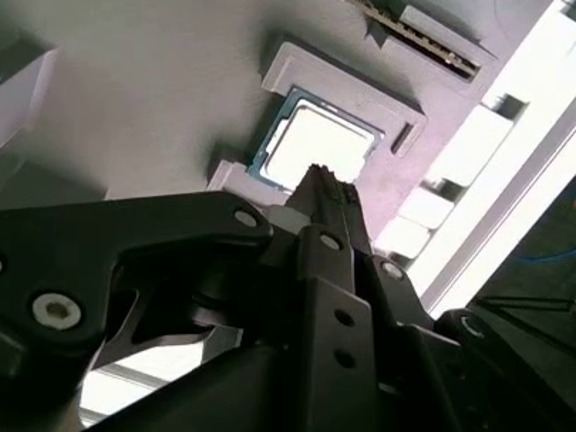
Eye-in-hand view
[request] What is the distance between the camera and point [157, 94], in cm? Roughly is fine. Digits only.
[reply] 20
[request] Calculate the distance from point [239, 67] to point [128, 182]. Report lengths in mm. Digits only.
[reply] 64
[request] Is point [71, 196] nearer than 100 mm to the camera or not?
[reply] No
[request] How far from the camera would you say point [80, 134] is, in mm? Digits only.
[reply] 211
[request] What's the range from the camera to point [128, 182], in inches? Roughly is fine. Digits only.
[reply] 9
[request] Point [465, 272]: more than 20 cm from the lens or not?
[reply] Yes
